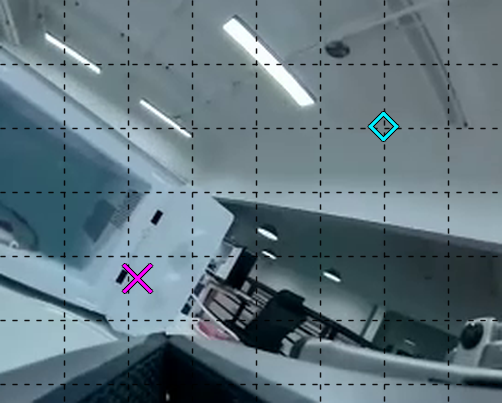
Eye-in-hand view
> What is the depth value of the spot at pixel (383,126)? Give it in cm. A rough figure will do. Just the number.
303
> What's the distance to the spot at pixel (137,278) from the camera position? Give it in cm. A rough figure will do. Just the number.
36
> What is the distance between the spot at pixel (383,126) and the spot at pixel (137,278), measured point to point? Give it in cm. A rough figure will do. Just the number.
326
